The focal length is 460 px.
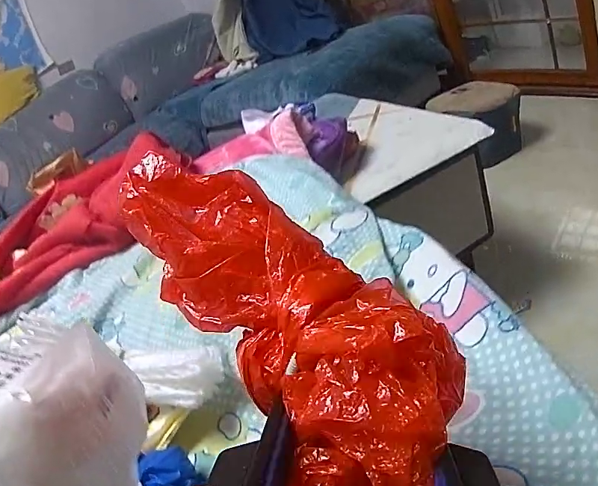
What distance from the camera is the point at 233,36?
238.0 centimetres

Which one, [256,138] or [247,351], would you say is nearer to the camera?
[247,351]

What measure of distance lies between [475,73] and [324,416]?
2565mm

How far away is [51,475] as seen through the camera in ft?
0.335

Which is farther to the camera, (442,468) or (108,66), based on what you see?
(108,66)

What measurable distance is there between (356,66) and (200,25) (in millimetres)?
1696

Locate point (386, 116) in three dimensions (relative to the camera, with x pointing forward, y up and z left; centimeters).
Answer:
(101.4, 29.4, -19.5)

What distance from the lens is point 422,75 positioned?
2063 mm

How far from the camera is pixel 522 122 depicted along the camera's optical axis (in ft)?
5.687

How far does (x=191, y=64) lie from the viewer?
2810mm

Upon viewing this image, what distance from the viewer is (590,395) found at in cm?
18.4

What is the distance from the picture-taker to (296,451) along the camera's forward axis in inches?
3.62

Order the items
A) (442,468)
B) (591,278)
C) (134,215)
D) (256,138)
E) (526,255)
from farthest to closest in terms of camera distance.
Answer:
(526,255), (591,278), (256,138), (134,215), (442,468)

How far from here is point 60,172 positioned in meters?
0.920

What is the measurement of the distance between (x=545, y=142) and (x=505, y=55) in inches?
35.18

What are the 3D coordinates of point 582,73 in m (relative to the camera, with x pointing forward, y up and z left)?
(1.758, 0.848, -1.292)

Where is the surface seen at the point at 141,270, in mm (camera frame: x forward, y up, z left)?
(474, -26, 170)

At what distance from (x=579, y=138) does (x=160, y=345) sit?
5.472ft

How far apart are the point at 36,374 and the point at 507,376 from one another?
0.649 ft

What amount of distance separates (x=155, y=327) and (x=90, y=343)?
248 millimetres

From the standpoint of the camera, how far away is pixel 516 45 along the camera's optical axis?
204.8 cm

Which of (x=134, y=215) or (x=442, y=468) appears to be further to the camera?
(x=134, y=215)

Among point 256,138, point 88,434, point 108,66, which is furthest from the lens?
point 108,66
